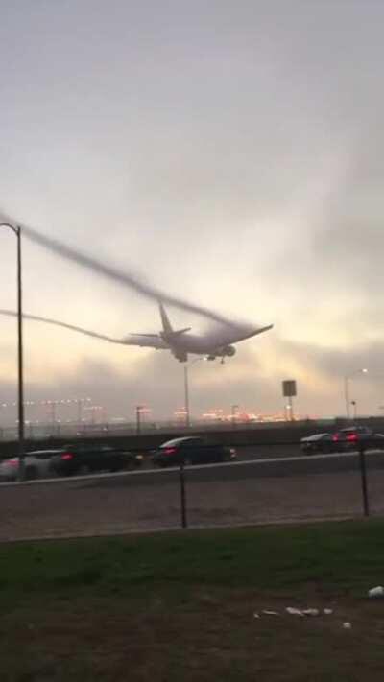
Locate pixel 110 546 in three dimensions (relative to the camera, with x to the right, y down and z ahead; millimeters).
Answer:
(-1060, 2685, 11531)

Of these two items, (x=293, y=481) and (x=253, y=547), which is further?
(x=293, y=481)

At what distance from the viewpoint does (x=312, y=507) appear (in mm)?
18266

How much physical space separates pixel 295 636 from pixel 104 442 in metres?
56.7

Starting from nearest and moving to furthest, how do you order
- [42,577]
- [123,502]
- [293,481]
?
[42,577]
[123,502]
[293,481]

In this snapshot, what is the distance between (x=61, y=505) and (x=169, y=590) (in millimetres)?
11419

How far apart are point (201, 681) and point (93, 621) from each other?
84.1 inches

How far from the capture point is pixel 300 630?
7012 millimetres

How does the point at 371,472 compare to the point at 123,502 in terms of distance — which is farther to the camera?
the point at 371,472

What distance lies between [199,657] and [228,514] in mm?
11306

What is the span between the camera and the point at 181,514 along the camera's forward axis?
1588 cm

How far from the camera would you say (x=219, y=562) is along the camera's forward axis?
10.0 metres

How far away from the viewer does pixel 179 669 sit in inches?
235

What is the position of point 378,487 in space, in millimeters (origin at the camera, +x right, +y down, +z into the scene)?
(4604, 3621, 21750)

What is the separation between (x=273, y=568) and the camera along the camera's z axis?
965cm

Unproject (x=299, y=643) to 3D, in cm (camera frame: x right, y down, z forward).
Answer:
(80, 226, 659)

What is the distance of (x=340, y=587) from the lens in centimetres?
870

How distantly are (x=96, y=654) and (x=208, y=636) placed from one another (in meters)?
0.94

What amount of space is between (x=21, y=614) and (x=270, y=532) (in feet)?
16.6

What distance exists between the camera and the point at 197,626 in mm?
7176

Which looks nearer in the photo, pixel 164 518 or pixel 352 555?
pixel 352 555

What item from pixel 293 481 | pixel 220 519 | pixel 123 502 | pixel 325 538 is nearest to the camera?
pixel 325 538

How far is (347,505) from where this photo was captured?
60.8ft
